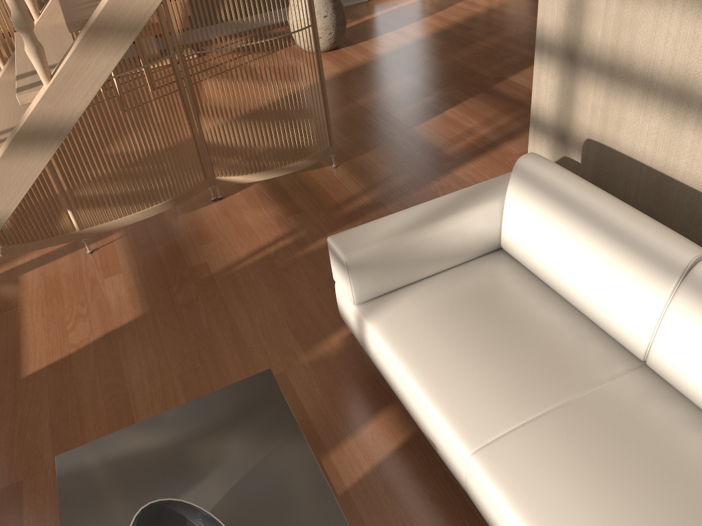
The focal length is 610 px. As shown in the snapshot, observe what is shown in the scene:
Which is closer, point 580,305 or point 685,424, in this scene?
point 685,424

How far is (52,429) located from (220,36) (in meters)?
4.97

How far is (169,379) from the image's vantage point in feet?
8.10

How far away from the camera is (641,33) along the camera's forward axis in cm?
199

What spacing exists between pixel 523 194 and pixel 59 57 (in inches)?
66.1

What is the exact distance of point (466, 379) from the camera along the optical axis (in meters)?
1.79

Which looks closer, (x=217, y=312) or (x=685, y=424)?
(x=685, y=424)

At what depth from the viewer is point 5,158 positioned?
1849mm

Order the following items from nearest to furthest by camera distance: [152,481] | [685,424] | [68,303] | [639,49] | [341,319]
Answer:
1. [685,424]
2. [152,481]
3. [639,49]
4. [341,319]
5. [68,303]

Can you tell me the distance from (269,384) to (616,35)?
1.67 metres

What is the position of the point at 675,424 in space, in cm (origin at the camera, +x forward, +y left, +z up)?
(158, -84, -42)

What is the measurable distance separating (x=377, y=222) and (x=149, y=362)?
3.83ft

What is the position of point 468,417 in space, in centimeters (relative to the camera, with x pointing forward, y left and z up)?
(169, -33, -43)

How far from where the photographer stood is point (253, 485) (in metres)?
1.69

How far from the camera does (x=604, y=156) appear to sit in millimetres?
2330

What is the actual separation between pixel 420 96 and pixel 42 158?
3108 millimetres

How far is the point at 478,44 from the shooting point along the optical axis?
523 cm

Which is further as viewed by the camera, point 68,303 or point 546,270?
point 68,303

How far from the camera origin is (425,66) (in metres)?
4.96

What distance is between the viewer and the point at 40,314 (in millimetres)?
2905

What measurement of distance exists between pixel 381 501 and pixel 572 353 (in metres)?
0.76

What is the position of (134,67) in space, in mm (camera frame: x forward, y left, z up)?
(2947, 1052, 949)

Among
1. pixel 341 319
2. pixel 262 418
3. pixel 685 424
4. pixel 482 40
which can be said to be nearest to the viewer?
pixel 685 424
